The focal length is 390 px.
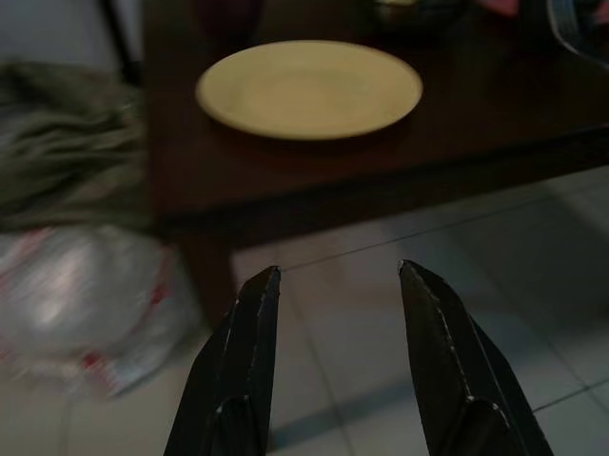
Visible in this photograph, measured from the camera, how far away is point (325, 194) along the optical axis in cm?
29.8

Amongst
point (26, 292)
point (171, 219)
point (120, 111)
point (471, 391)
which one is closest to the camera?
point (471, 391)

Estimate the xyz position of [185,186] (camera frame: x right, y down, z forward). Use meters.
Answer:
(-0.093, -0.030, 0.292)

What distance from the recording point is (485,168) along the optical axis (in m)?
0.324

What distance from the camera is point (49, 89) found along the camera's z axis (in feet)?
3.033

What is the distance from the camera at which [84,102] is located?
0.954 meters

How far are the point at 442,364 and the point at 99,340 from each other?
2.708 ft

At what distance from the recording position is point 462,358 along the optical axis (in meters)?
0.073

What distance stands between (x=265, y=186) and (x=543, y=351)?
0.949 metres

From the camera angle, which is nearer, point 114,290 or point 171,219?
point 171,219

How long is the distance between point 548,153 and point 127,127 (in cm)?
85.3

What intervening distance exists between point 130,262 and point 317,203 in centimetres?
62.9

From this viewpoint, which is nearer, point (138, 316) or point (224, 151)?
point (224, 151)

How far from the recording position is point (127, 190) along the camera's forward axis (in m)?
0.860

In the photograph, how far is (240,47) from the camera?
1.533ft

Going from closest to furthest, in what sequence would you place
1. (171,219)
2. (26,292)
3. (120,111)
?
1. (171,219)
2. (26,292)
3. (120,111)

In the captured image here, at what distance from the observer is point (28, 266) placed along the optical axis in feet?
2.421

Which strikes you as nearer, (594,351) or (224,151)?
(224,151)

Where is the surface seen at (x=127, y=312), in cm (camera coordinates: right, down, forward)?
(-36.5, 17.2, 77.8)

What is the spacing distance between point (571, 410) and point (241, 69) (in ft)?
3.199

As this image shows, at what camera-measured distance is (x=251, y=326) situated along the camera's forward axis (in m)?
0.079

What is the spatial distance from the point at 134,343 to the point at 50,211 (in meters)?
0.339

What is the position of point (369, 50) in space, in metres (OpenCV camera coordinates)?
(0.067, -0.194, 0.431)
